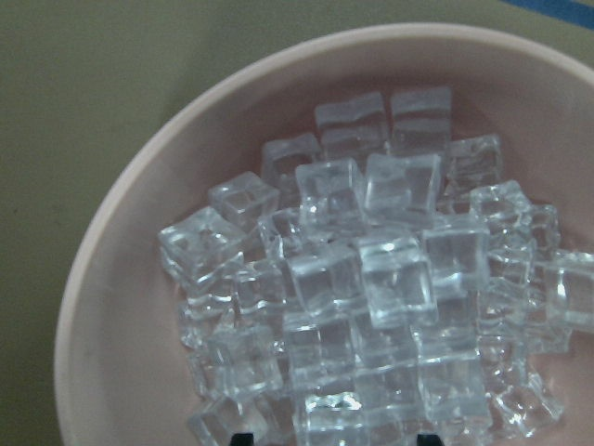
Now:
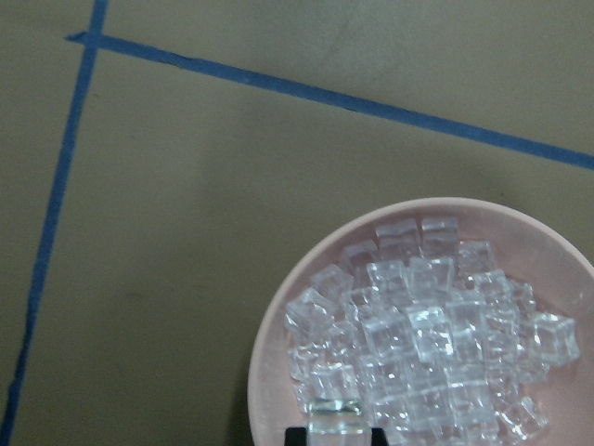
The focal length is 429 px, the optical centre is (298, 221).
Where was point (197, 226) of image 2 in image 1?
[16, 87]
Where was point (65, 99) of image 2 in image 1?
out of view
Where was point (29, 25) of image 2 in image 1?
out of view
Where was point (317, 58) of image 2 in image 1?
out of view
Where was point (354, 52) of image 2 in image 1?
out of view
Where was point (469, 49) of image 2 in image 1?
out of view
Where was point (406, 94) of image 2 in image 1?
out of view
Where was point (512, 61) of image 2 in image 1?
out of view
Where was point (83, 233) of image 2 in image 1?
out of view
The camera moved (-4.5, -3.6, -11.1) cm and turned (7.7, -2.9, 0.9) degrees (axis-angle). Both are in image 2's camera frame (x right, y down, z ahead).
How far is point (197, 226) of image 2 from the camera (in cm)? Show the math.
In image 1: (16, 87)
Lens distortion: small
With the camera's turn undone = (16, 87) rotated by (-7.7, 2.9, -0.9) degrees = (53, 155)
Shift in x = 53 - 197 = -144 px
Pixels from centre = 53 - 298 = -245 px
Depth = (focal length * move right - pixels from centre * move ahead) / shift = (429 * (-4.5) - (-245) * (-11.1)) / (-144) = (-1930.5 - 2719.5) / (-144) = -4650 / (-144) = 32.3 cm
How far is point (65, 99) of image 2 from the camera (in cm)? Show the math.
In image 1: out of view, so can't triangulate
Depth by eye: about 31.8 cm
